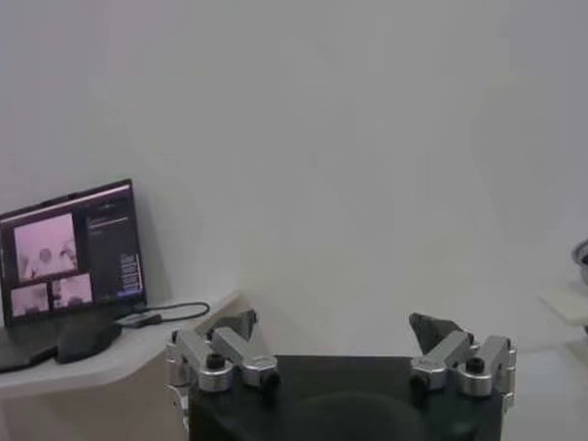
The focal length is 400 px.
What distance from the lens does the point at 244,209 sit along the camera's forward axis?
77.0 cm

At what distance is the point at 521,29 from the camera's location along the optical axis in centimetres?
61.0

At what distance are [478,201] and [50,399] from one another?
3.357ft

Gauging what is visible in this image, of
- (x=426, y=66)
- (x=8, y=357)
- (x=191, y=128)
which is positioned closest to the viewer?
(x=8, y=357)

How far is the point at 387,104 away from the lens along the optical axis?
68.1 cm

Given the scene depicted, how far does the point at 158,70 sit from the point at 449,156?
0.593m

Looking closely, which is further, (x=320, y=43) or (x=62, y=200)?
(x=62, y=200)

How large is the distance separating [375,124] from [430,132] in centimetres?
9.6

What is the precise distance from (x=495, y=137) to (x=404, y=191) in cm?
17.2

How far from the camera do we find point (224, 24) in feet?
2.513

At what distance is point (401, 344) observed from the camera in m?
0.693

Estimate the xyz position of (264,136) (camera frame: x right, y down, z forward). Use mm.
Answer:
(-55, -160, 752)

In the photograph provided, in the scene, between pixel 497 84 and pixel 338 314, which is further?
pixel 338 314

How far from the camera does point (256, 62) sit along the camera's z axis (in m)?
0.751

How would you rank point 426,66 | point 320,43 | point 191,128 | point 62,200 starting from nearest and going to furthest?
point 426,66, point 320,43, point 191,128, point 62,200

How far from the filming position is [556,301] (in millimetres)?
343

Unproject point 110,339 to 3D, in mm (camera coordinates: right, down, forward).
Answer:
(-258, 168, 570)

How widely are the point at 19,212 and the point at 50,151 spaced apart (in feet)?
0.490

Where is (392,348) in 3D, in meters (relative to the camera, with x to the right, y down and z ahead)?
(0.178, 0.230, 0.699)

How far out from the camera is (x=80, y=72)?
868 millimetres

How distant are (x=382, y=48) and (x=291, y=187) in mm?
293

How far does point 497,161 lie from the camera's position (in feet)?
2.070
